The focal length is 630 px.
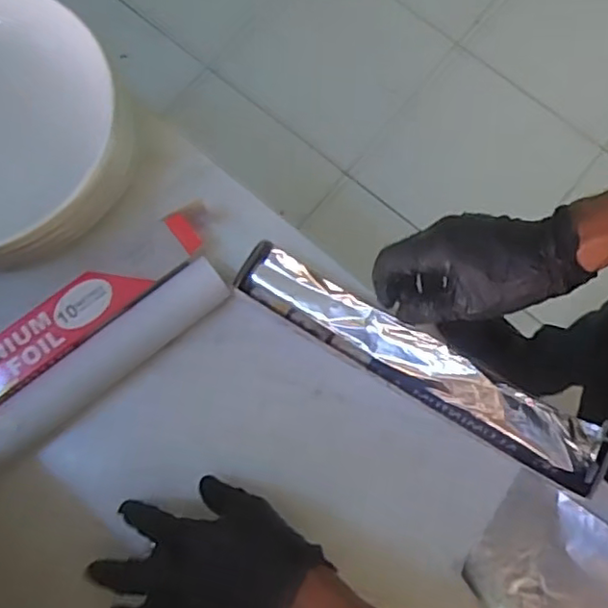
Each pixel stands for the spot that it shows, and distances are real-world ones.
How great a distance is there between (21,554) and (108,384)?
154 millimetres

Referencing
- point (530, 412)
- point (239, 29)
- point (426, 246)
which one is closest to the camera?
point (426, 246)

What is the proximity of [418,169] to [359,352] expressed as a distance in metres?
1.00

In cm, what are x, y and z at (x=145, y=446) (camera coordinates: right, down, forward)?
(-13.0, 11.8, 51.9)

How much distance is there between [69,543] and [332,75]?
1141 millimetres

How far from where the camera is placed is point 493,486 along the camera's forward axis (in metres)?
0.53

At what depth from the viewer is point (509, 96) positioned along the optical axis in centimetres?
139.6

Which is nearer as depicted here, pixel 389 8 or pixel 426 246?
pixel 426 246

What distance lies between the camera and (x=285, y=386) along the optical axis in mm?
539

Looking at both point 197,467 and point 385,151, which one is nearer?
point 197,467

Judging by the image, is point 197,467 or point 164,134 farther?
point 164,134

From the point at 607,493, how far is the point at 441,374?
0.18 m

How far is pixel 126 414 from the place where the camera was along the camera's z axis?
0.52 metres

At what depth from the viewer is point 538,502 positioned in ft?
1.71

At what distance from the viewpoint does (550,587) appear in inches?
20.00

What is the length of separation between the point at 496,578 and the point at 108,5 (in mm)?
1397

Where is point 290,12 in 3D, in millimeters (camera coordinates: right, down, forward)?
(-31, -649, 1404)

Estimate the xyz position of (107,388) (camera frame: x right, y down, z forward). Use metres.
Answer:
(-0.161, 0.069, 0.517)

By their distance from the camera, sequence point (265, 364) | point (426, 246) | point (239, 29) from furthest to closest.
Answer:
point (239, 29)
point (265, 364)
point (426, 246)

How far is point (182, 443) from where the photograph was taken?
52.1 cm

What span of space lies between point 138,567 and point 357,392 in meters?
0.22

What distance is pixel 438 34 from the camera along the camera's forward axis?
4.609 feet

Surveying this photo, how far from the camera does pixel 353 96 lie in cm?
140.0
